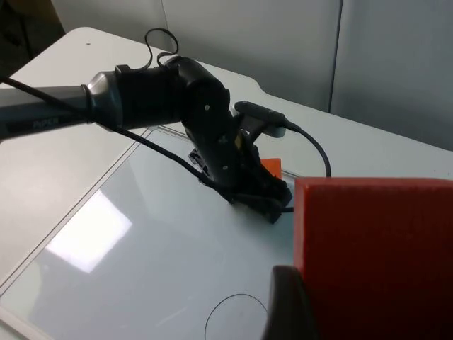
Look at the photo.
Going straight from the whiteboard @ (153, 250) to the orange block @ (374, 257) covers 54.2 cm.
